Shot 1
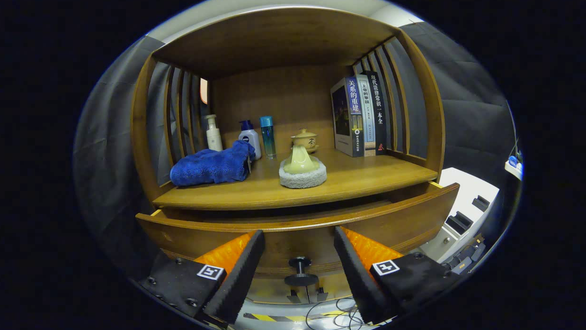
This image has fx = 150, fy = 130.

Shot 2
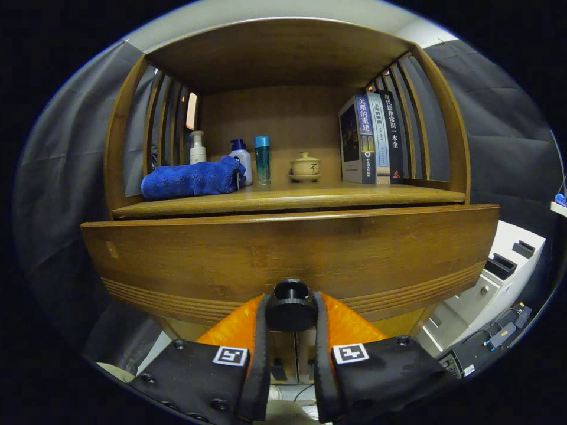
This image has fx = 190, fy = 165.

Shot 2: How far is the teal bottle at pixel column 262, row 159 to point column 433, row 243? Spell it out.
three hundred ninety-seven millimetres

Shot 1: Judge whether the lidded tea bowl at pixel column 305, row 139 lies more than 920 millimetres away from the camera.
no

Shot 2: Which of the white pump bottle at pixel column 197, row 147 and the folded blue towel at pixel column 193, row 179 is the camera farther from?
the white pump bottle

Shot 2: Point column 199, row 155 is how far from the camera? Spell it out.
four hundred twenty-six millimetres

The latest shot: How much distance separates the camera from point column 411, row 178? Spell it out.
three hundred twenty-one millimetres

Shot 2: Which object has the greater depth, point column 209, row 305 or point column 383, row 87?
point column 383, row 87

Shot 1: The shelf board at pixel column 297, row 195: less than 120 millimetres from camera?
no

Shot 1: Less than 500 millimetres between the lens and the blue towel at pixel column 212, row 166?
yes

